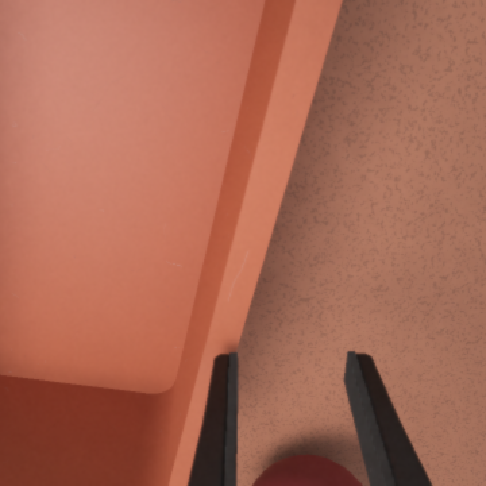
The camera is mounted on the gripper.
Tool tip moves 1 inch along its heading. Still short of the bin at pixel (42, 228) afterwards? Format: JSON
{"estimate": true}
How far vertically does the bin sit from the gripper's forward line, in the gripper's own frame? I need it in inches. Format: JSON Positive means down.
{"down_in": -0.4}
What lateral correction lines the TCP up with the bin? I need it in inches. Format: JSON Use signs: + is right.
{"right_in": -2.9}
Which way is pixel (108, 83) from the fingertips, left or right, and how far? I need it in inches. Format: JSON Count right as positive.
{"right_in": -1.9}
Looking at this wrist-camera photo, should the end effector go up or down to be pointed right at pixel (108, 83)? Format: JSON
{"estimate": "up"}
How much further along its pointing direction must the tool tip go to reach the level of pixel (108, 83)? I need it in inches. Format: JSON
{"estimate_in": 2.0}
